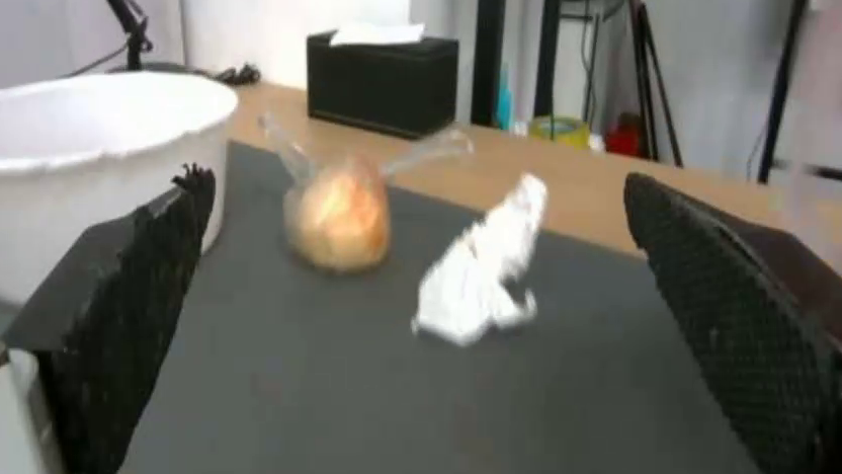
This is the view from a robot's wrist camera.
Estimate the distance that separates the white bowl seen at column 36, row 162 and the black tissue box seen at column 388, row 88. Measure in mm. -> 475 millimetres
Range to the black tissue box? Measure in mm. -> 717 millimetres
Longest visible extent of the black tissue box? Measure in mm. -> 232 millimetres
